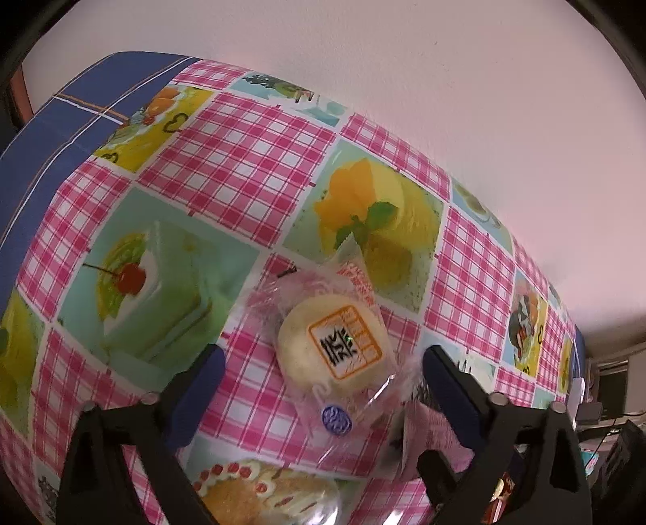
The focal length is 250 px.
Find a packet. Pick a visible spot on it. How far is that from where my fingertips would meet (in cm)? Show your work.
Where the fingertips would meet: at (321, 342), depth ≈ 13.1 cm
Packet: at (321, 316), depth ≈ 11.4 cm
Forward = object depth − fingertip depth = 11.4 − 13.1 = -1.7 cm
Right of the fingertips ≈ 0.0 cm
Down from the fingertips ≈ -1.7 cm
Total distance = √(forward² + right² + down²) = √((-1.7)² + 0.0² + (-1.7)²) = 2.4 cm
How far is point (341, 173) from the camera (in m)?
0.19
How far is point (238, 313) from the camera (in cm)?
14.1
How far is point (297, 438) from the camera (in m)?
0.13
